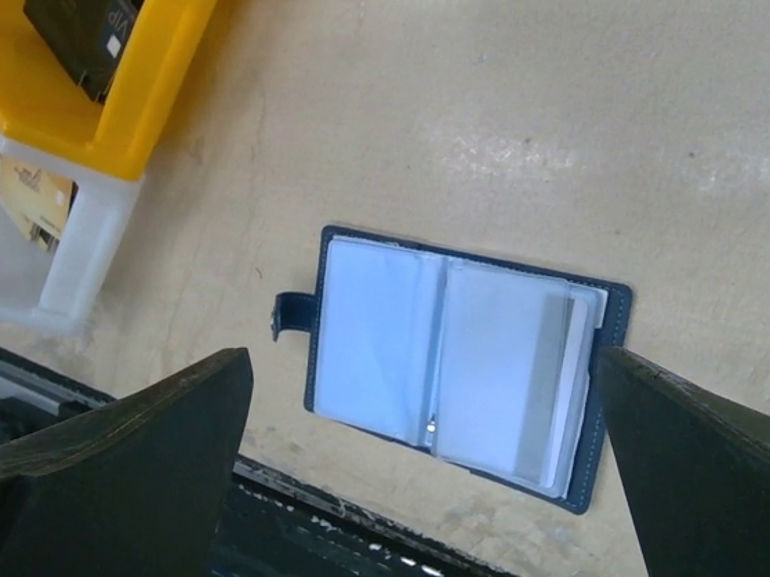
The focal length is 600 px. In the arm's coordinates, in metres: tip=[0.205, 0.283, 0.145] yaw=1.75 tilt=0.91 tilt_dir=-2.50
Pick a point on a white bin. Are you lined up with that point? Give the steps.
White bin: pixel (10, 282)
Going straight down, the gripper lands at: (566, 318)
Error right in the picture ≈ -0.342 m
Error up in the picture ≈ 0.008 m
Picture right, in the arm's axes = (cos(yaw), sin(yaw)) = (cos(1.75), sin(1.75)) = (-0.178, 0.984)
Picture up, in the arm's axes = (-sin(yaw), cos(yaw)) = (-0.984, -0.178)
Move = error right * picture right + error up * picture up = -0.342 * (-0.178, 0.984) + 0.008 * (-0.984, -0.178) = (0.053, -0.338) m
Target = tip + move = (0.205, 0.283) + (0.053, -0.338) = (0.258, -0.055) m
Length of the move = sqrt(0.053^2 + (-0.338)^2) = 0.342 m
Lined up (within 0.02 m)? 0.342 >= 0.02, so no
